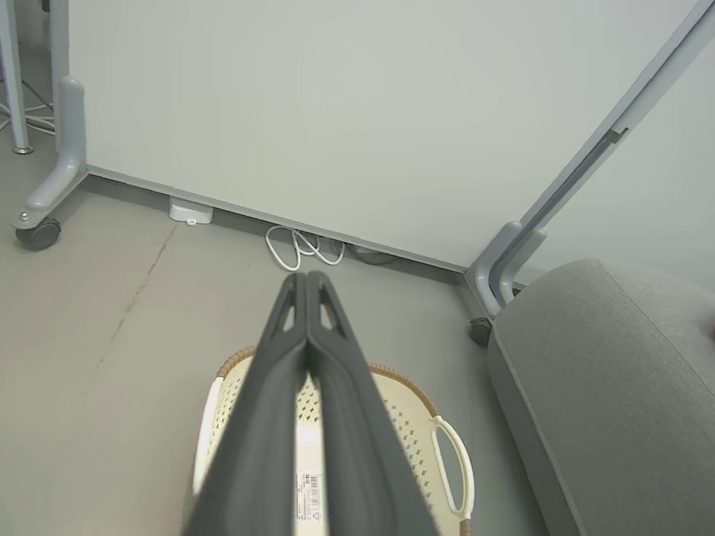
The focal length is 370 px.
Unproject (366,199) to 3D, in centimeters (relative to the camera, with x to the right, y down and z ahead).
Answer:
(1.9, -15.3, 80.3)

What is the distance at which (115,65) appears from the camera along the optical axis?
0.560m

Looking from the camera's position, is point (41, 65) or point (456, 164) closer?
point (456, 164)

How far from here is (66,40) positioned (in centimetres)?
52.4

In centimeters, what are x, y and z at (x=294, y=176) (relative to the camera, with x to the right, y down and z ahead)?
(-13.1, -19.3, 74.4)

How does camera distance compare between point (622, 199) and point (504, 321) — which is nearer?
point (504, 321)

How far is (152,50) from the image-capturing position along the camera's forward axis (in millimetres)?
555

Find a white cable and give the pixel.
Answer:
(302, 248)

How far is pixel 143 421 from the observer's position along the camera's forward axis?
0.468 meters

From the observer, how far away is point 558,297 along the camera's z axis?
64.4 cm

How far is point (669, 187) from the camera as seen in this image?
869 millimetres

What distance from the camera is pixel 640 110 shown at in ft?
2.430

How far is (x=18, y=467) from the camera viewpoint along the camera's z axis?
37.1 centimetres

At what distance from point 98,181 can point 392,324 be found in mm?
740

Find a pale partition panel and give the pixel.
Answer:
(288, 112)

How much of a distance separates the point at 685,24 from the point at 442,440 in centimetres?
83.8

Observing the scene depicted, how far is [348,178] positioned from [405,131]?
5.70 inches

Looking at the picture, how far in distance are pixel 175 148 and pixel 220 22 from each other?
24.7cm
